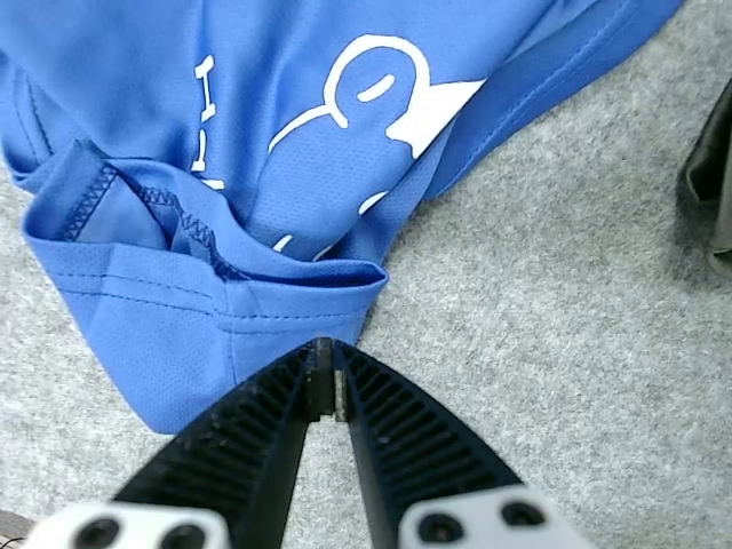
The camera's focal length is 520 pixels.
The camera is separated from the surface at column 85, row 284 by 148 mm.
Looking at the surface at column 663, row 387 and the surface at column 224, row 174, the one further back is the surface at column 663, row 387.
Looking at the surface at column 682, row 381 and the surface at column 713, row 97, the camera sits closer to the surface at column 713, row 97.
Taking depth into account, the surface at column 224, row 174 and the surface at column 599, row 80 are 123 mm apart.
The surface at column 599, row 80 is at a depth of 169 mm.
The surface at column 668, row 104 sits 171 mm from the camera.
